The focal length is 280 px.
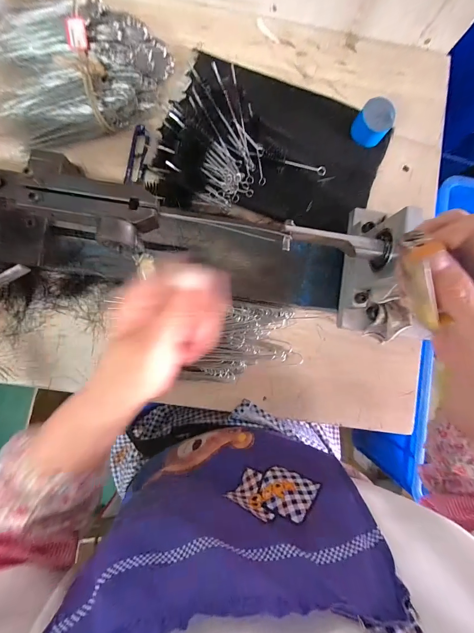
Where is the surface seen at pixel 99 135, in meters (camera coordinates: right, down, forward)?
(-0.192, -0.253, 0.395)

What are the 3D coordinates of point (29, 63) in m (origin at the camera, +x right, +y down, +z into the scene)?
(-0.274, -0.334, 0.373)

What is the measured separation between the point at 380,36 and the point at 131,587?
2.292 ft

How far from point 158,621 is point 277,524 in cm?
9.7

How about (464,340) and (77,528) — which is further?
(77,528)

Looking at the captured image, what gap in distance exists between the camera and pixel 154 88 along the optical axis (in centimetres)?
40.2

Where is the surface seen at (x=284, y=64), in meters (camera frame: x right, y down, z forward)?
(0.072, -0.377, 0.424)

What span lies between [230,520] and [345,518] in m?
0.086

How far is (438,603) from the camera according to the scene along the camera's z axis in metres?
0.166

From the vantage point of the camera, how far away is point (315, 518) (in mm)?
213

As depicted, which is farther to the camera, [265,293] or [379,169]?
[379,169]

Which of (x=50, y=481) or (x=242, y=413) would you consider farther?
(x=242, y=413)

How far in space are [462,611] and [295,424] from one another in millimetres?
267

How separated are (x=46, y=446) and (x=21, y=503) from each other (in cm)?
4.5

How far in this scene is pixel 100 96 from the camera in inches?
15.08

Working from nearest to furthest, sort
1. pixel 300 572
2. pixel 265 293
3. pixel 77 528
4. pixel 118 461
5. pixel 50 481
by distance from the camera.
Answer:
pixel 300 572
pixel 50 481
pixel 77 528
pixel 265 293
pixel 118 461

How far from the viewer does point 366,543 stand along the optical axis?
192 millimetres

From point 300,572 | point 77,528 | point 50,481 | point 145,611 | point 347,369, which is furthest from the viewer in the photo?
point 347,369

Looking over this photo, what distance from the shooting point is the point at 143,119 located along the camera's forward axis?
1.306ft

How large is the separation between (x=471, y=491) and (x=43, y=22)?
0.743 meters

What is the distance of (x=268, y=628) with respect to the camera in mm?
145

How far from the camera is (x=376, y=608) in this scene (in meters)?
0.161

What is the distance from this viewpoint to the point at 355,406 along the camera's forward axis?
0.416m
